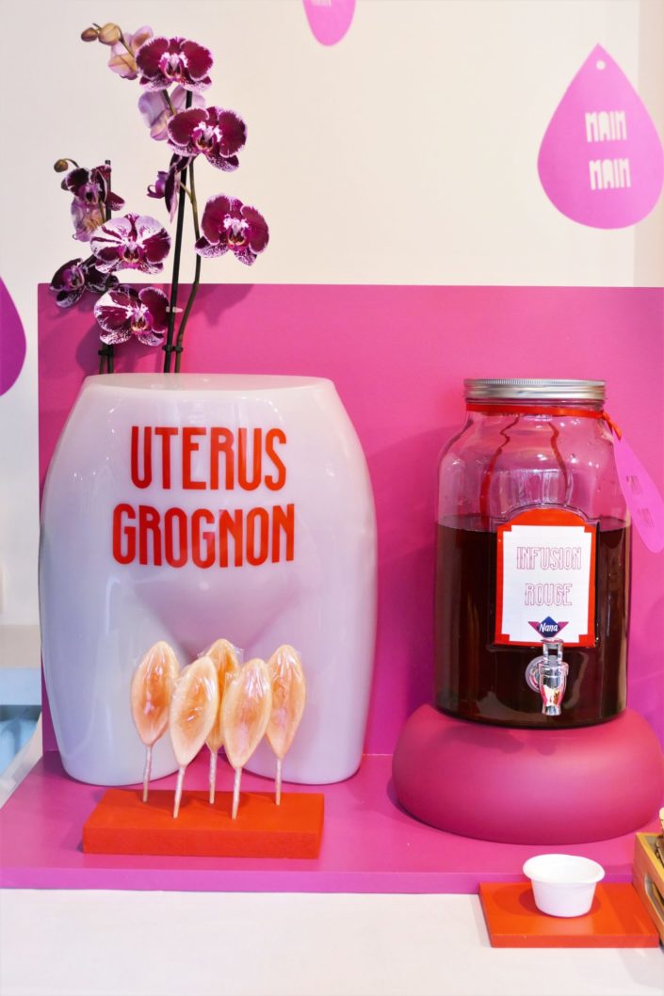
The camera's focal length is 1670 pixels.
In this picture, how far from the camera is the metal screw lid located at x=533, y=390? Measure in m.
1.310 meters
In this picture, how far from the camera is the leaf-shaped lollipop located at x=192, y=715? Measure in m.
1.275 meters
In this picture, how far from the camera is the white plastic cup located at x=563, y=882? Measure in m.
1.174 meters
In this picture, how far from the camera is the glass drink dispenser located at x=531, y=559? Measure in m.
1.285 meters
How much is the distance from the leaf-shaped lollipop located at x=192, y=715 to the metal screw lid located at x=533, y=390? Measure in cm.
36.7 centimeters
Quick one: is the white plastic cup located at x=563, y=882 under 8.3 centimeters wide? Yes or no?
Yes
